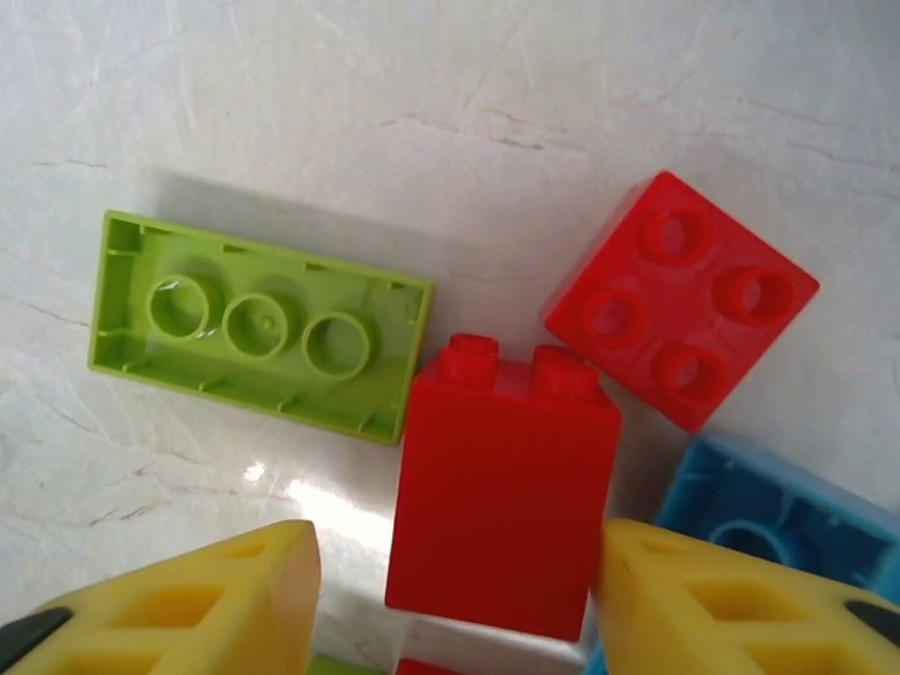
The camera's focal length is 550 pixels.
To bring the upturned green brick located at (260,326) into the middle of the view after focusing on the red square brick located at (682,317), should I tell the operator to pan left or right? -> Left.
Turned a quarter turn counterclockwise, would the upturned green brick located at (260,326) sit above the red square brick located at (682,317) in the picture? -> No.
